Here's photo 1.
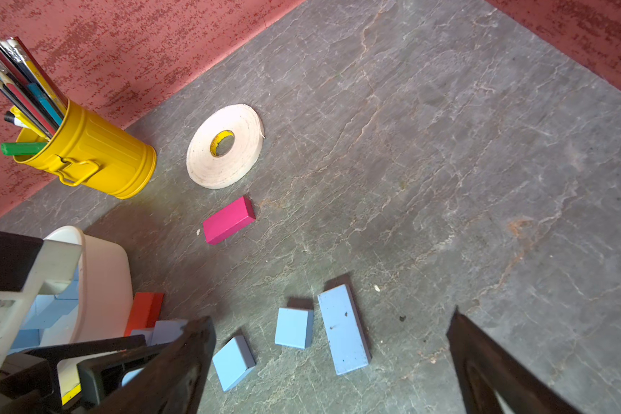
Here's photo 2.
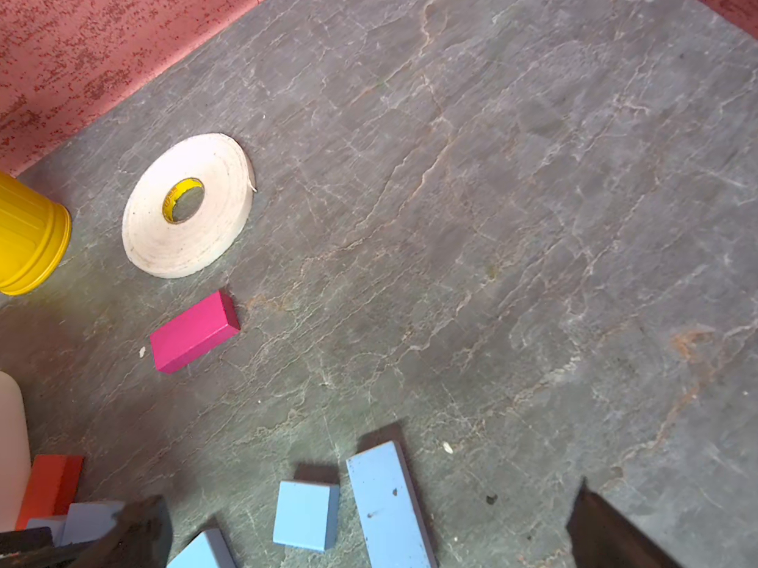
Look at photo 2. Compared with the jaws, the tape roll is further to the left in the image.
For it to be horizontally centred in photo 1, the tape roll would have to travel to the right.
